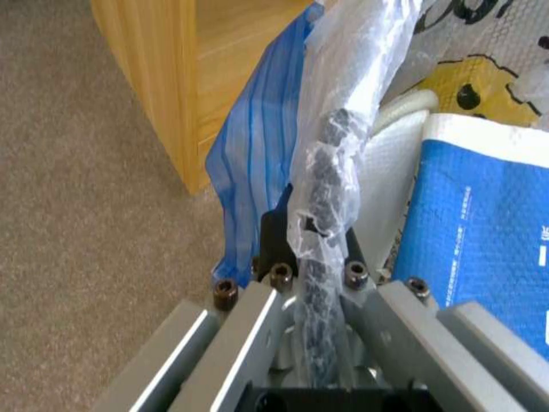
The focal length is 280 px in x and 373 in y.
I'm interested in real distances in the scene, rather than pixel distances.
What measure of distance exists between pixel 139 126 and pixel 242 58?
0.671ft

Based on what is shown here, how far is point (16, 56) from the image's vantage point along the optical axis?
500 mm

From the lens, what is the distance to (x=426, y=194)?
0.15 m

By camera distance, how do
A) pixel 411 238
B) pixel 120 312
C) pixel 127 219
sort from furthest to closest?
pixel 127 219 → pixel 120 312 → pixel 411 238

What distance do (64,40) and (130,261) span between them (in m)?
0.39

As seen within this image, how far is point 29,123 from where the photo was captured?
0.45 metres

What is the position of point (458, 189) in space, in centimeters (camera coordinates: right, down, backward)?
(9.7, -0.6, -14.7)

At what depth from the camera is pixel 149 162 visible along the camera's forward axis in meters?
0.47

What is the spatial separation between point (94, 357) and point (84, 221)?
15.1cm

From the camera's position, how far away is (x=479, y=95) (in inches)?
6.49

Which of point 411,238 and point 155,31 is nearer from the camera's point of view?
point 411,238

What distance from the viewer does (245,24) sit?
1.720 ft

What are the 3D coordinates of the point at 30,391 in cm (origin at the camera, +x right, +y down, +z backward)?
(-27.9, 16.0, -31.6)

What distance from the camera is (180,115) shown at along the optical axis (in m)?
0.37

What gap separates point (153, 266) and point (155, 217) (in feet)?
0.20

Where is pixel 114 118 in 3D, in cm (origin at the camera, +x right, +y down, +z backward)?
(-28.4, -11.7, -49.4)

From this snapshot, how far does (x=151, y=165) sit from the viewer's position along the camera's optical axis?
0.47 meters

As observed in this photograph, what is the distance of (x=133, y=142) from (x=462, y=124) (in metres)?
0.48

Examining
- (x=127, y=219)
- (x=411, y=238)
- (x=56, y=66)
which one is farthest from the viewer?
(x=56, y=66)

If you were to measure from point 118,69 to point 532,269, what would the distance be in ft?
2.08

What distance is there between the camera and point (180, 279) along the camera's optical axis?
0.40 meters

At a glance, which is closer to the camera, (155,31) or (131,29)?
(155,31)
